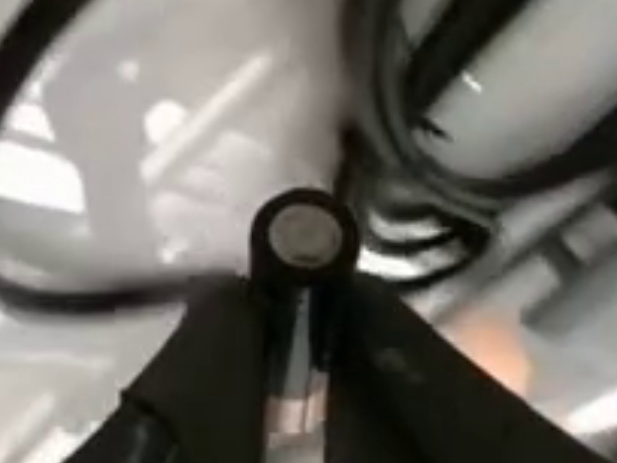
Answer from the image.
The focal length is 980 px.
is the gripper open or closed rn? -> Looks closed, or nearly so
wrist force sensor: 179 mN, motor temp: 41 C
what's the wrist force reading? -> The wrist force sensor reads 179 mN.
Estimate the distance from the camera to the surface at 98,167. Round it. -> 15 cm
What depth does the camera see the spot at pixel 297,240 at? Round it. -> 10 cm
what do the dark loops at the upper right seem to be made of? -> Rubber or plastic-coated cable
The surface at 46,219 is how far from the surface at 246,149? Round it. -> 4 cm
Based on this photo, what's the distance between the spot at pixel 297,240 and the surface at 179,101? Round it. -> 6 cm
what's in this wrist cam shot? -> A blurry close-up of dark gripper jaws with a round, grey-faced black part at their tip, and black cables over a pale, shiny background.
